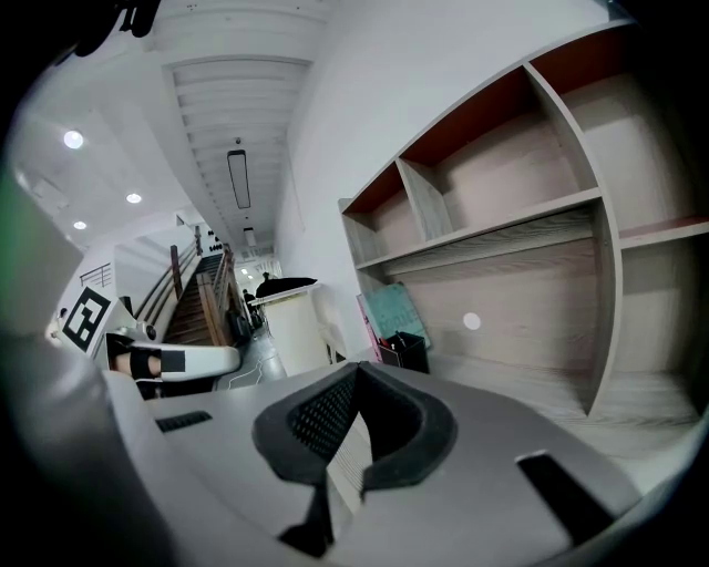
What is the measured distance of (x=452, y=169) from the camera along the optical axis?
34.1 cm

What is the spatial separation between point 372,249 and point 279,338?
706 millimetres

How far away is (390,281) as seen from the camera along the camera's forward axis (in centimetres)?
65.0

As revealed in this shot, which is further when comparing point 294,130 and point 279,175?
point 279,175

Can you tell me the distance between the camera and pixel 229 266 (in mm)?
3494

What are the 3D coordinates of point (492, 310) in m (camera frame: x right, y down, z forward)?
(0.326, 0.072, 0.345)

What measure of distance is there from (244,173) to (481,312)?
243.2 centimetres

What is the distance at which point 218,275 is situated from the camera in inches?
99.76

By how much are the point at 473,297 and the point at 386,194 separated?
0.41m

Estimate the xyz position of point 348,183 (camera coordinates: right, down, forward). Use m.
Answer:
(-0.054, -0.473, 0.738)

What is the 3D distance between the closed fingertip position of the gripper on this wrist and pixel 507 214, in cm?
40.7

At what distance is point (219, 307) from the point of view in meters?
2.21

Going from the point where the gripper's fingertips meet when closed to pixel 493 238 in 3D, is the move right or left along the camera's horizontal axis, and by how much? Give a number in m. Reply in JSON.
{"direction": "right", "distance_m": 0.294}

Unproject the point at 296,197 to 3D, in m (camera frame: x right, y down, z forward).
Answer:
(-0.648, -0.857, 1.549)

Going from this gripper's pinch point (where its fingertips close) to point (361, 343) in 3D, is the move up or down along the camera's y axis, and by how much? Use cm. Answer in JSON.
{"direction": "down", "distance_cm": 34.6}

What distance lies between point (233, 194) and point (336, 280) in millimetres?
2586

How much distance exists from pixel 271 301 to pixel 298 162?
1.29m

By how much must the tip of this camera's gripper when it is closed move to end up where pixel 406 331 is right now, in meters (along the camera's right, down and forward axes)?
(0.157, 0.111, 0.414)

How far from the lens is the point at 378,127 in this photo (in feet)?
1.58

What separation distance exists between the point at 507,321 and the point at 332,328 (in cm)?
133.3

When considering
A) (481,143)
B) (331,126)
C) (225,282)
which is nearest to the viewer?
(481,143)

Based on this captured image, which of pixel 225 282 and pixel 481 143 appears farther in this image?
pixel 225 282

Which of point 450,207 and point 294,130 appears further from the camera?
point 294,130

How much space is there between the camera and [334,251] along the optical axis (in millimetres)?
1049

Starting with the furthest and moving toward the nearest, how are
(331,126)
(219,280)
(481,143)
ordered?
(219,280)
(331,126)
(481,143)

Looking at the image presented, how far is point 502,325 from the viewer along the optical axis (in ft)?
1.07

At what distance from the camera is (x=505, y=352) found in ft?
1.06
